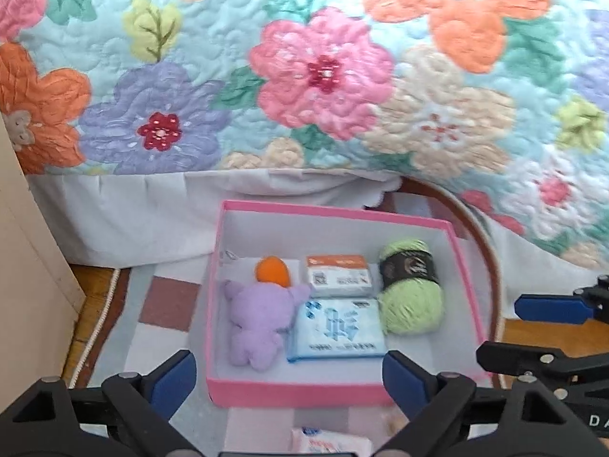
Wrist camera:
If the image is covered over from the top downward, is the small white packet at (x=325, y=441) hidden before the orange ball at (x=272, y=271)?

no

Seen from the camera, does reaching the purple plush toy from its right put the hand between the green yarn ball at (x=411, y=291) and the purple plush toy?

yes

When passing the green yarn ball at (x=411, y=291) over to the purple plush toy, does the object travel leftward in the photo?

yes

